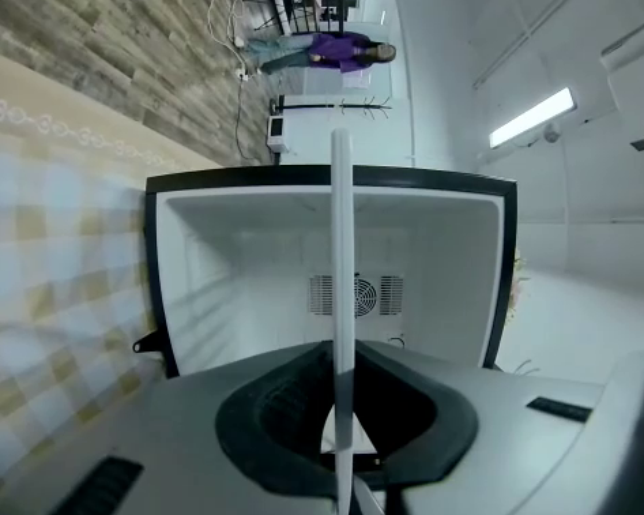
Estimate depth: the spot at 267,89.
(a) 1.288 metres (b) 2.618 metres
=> b
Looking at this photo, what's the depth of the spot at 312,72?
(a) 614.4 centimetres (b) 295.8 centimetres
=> b
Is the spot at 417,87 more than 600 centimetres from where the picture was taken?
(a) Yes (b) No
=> b
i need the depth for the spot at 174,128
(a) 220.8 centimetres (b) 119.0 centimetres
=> b
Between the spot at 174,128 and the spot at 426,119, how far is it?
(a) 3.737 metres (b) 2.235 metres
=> a
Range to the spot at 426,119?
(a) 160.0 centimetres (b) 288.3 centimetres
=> b
